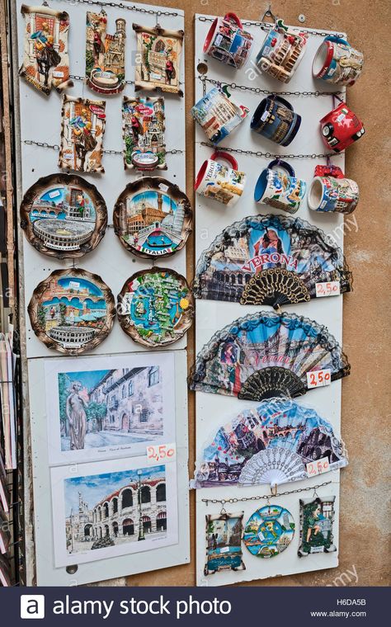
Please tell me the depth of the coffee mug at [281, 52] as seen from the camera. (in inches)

61.0 inches

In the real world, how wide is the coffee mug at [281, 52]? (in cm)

9.1 centimeters

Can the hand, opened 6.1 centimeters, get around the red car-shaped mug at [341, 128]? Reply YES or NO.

NO

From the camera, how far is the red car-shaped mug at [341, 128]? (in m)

1.610 meters

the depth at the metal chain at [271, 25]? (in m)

1.606 meters

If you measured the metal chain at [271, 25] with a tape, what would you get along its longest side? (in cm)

33.3 centimeters

